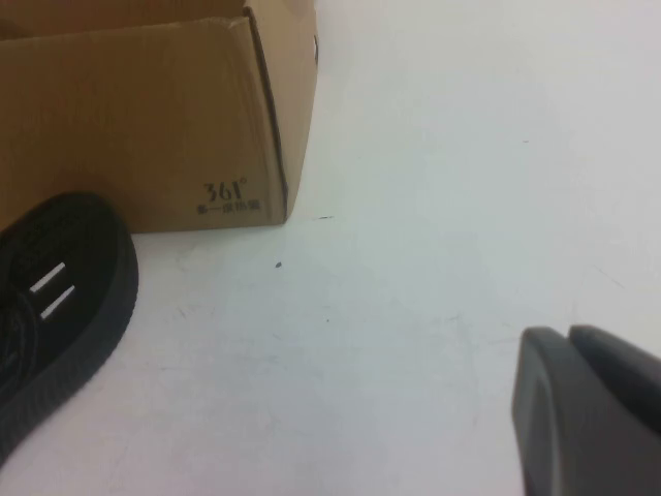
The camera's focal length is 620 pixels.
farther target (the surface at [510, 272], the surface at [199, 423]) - the surface at [510, 272]
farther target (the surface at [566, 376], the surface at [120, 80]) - the surface at [120, 80]
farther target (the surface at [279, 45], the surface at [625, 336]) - the surface at [279, 45]
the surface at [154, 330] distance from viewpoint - 31.8 cm
